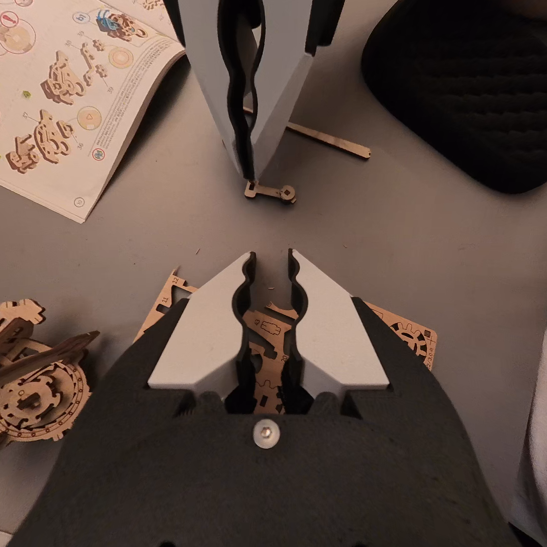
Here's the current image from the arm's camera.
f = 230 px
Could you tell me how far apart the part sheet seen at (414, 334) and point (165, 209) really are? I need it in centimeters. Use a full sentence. The segment joining the part sheet seen at (414, 334) and point (165, 209) has a length of 19.0 centimeters.
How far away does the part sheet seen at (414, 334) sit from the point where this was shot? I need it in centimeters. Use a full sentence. The picture puts the part sheet seen at (414, 334) at a depth of 15.7 centimeters.
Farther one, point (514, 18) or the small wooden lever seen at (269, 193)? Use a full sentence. Comparing point (514, 18) with the small wooden lever seen at (269, 193), the object at greater depth is point (514, 18).
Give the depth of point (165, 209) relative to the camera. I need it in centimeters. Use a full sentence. Relative to the camera, point (165, 209) sits at a depth of 15.6 centimeters.
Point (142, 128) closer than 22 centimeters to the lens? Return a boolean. True
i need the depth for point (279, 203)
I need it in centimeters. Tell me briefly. The scene depth at point (279, 203) is 16.6 centimeters.
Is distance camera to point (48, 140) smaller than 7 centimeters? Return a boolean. False
